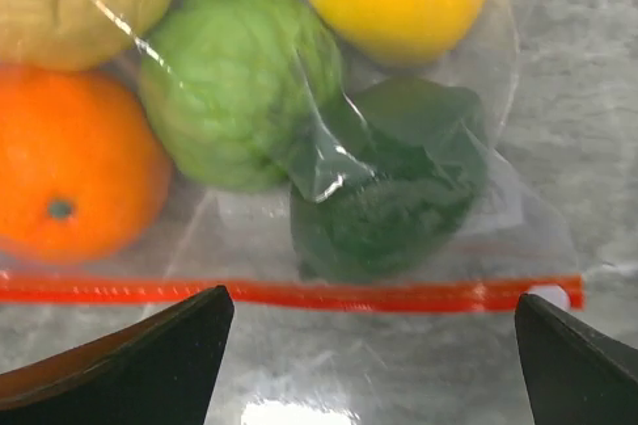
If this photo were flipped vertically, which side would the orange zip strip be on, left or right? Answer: right
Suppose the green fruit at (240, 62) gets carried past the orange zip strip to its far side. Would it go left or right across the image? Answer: right
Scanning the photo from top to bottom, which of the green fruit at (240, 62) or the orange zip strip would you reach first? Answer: the green fruit
